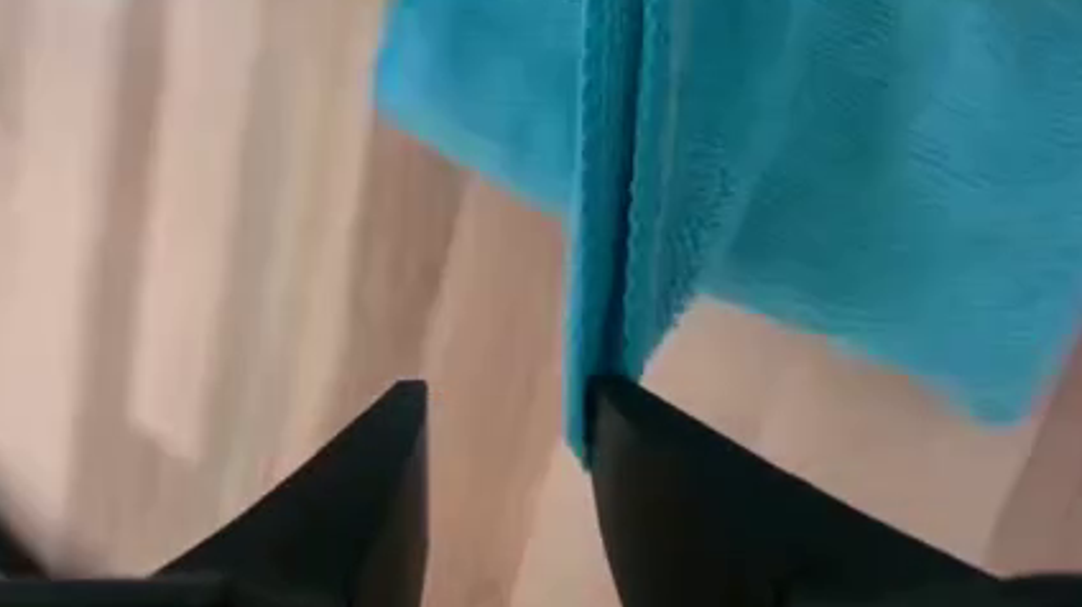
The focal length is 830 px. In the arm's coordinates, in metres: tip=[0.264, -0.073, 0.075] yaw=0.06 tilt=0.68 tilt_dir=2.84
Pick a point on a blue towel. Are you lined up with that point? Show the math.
Blue towel: at (817, 36)
Where the gripper would land if lowered vertically: (713, 318)
Error right in the image ≈ 0.020 m
Error up in the image ≈ 0.056 m
Image right, in the arm's axes = (cos(yaw), sin(yaw)) = (cos(0.06), sin(0.06)) = (0.998, 0.060)
Image up, in the arm's axes = (-sin(yaw), cos(yaw)) = (-0.060, 0.998)
Move = error right * image right + error up * image up = 0.020 * (0.998, 0.060) + 0.056 * (-0.060, 0.998) = (0.017, 0.057) m
New position = tip + move = (0.264, -0.073) + (0.017, 0.057) = (0.281, -0.016) m
Distance to move = sqrt(0.017^2 + 0.057^2) = 0.059 m
Lined up (within 0.02 m)? 0.059 >= 0.02, so no
